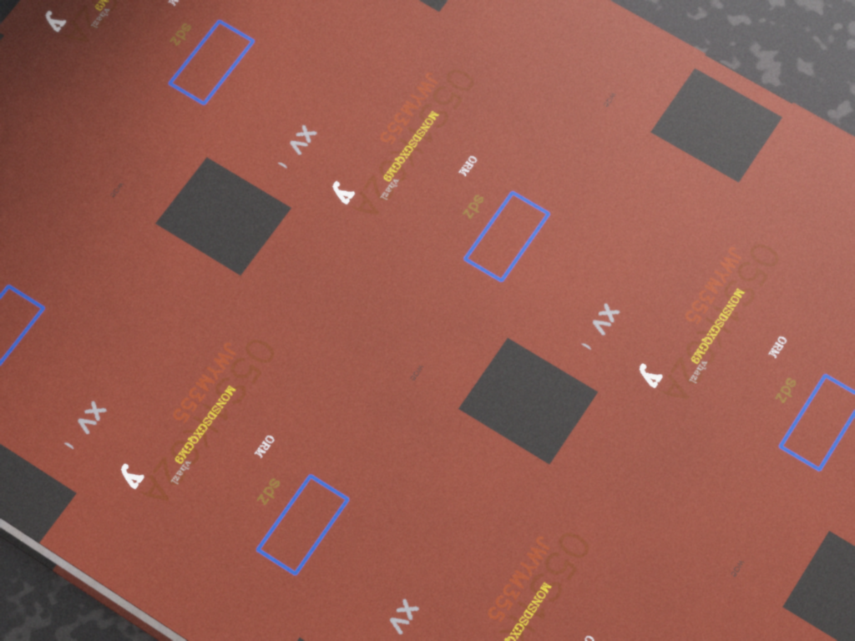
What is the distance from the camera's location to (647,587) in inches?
17.95

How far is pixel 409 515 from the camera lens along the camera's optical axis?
46.2cm

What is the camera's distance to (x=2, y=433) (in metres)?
0.468

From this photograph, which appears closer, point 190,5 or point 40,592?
point 40,592

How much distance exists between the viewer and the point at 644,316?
18.85 inches

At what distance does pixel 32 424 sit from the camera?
46.9cm

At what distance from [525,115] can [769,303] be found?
67mm

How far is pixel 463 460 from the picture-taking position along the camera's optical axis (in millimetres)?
466

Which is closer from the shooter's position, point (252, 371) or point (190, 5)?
point (252, 371)

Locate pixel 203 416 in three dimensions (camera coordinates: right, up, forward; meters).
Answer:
(-0.046, -0.019, 0.470)

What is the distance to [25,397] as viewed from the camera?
0.471 metres

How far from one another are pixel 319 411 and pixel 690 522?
0.256 ft

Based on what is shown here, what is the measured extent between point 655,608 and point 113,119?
156mm

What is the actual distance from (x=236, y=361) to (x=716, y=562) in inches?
4.16

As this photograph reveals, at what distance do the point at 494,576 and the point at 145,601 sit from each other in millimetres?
69

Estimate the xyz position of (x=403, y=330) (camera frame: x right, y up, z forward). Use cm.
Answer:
(-0.5, -0.2, 47.7)

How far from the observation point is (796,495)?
46.4 centimetres

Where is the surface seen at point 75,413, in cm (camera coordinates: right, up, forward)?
(-7.2, -1.9, 47.0)

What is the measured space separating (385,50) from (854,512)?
0.142 m

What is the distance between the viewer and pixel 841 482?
465 millimetres
